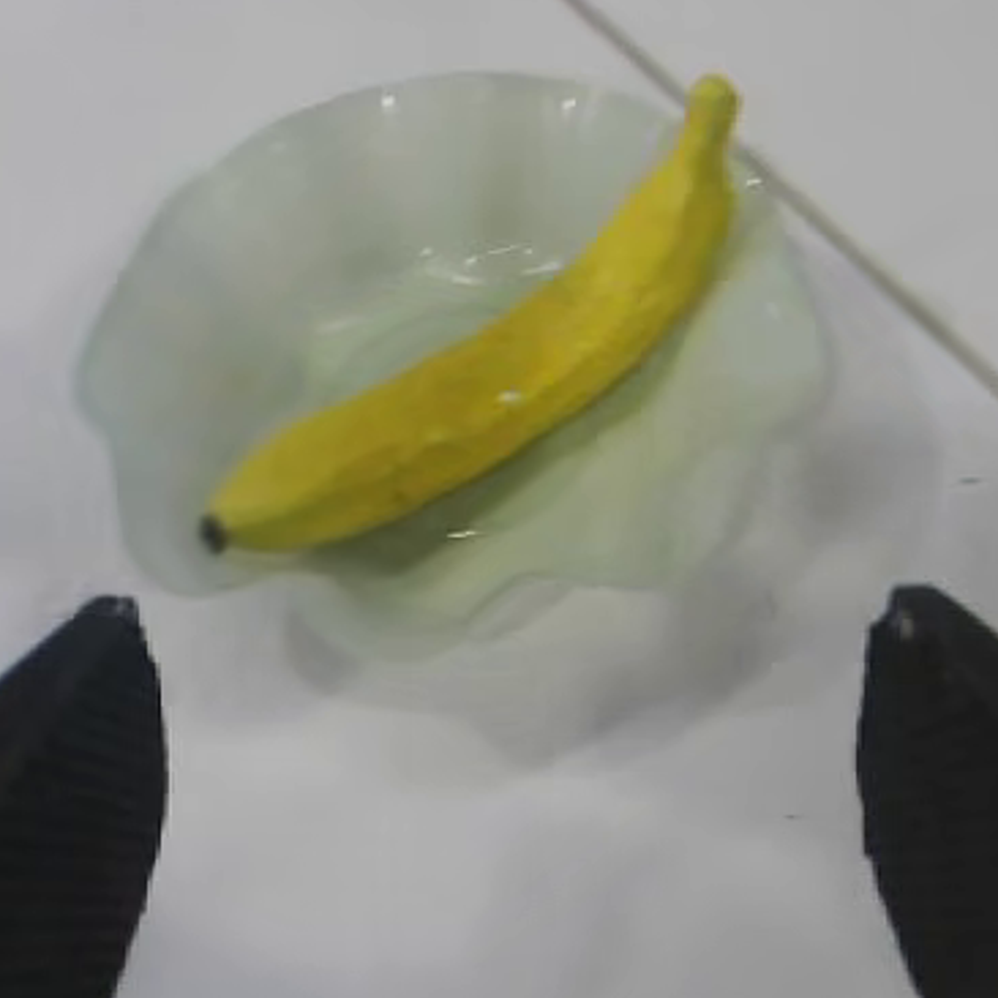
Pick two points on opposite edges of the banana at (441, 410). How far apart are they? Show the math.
Real span ≈ 18.5 cm
Edges: (268, 553), (728, 176)
Span in pixels = √((728 − 268)² + (553 − 176)²) = 595 px
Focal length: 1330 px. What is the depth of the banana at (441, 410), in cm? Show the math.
Distance from the camera = focal length × real span / span in pixels = 1330 × 18.5 / 595 = 41.4 cm
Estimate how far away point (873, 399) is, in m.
0.441
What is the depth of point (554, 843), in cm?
36.2
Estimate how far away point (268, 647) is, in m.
0.406
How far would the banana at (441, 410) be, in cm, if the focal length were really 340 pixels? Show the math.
Distance from the camera = focal length × real span / span in pixels = 340 × 18.5 / 595 = 10.6 cm
